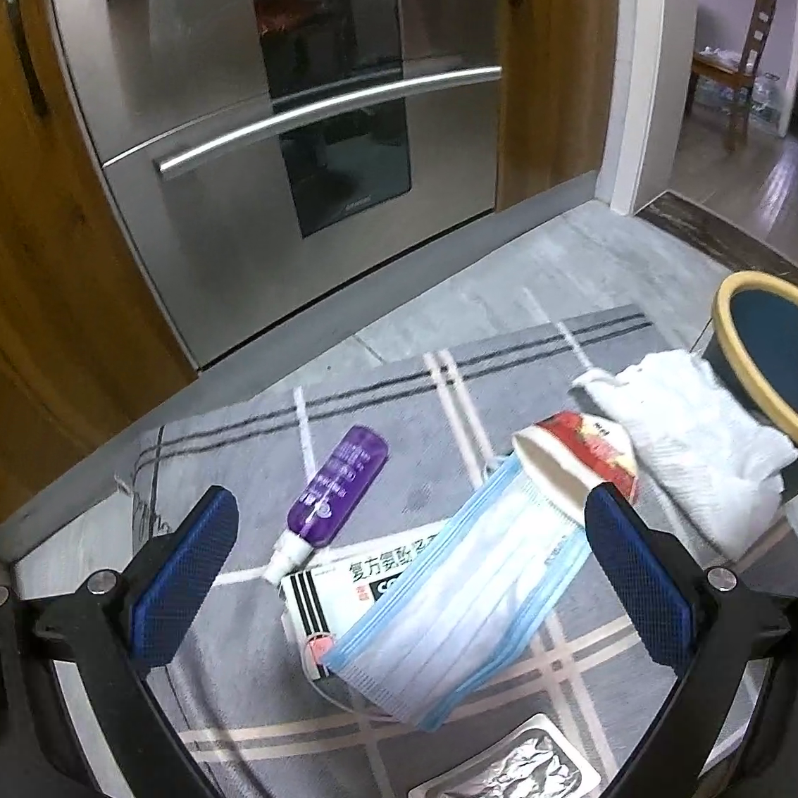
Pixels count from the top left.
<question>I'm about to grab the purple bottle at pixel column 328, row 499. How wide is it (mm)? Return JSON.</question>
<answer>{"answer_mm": 35}</answer>
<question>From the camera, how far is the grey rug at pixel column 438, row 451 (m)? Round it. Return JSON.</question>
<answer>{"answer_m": 0.32}</answer>
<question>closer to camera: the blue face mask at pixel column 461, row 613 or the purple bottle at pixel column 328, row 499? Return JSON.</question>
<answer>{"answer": "blue face mask"}</answer>
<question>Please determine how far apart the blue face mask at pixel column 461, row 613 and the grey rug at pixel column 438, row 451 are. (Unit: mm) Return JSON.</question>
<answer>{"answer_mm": 129}</answer>
